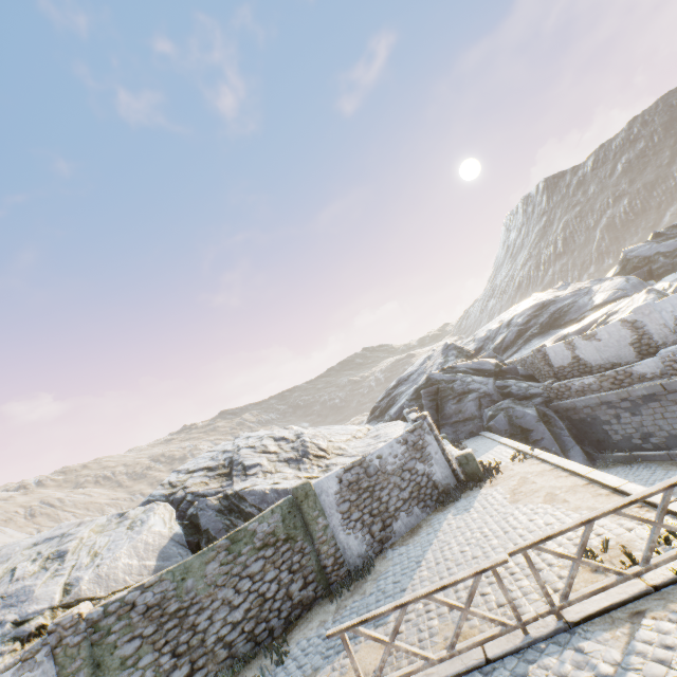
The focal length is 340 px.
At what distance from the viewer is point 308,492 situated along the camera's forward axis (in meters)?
11.0

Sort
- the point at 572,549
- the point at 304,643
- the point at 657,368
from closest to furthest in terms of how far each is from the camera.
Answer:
the point at 572,549
the point at 304,643
the point at 657,368

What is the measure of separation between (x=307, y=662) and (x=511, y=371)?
2019 cm

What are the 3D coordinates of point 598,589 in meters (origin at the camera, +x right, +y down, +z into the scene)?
(4.26, 4.12, 5.55)

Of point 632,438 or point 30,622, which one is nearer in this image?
point 30,622

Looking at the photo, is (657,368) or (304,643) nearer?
(304,643)

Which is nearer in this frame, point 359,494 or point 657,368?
point 359,494

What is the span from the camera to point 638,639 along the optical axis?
476 cm

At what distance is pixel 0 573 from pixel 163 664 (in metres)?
6.98

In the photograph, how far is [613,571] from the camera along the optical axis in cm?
558

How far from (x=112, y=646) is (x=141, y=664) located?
0.81 meters

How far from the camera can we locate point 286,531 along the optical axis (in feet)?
34.3

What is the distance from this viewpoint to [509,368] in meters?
22.9

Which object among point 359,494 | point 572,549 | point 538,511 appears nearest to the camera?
point 572,549

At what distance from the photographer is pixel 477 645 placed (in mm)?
5660

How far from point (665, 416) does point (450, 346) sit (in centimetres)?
1754

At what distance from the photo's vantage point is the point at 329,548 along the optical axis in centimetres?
1062

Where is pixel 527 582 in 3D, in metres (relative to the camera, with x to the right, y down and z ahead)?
(3.81, 4.92, 6.83)

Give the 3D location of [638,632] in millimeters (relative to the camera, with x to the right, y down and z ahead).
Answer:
(4302, 4211, 4855)

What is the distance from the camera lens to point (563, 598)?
5.62 meters

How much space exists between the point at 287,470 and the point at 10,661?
11.4m

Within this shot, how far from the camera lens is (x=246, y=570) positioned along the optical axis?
9.67 m

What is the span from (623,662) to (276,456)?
1688 cm
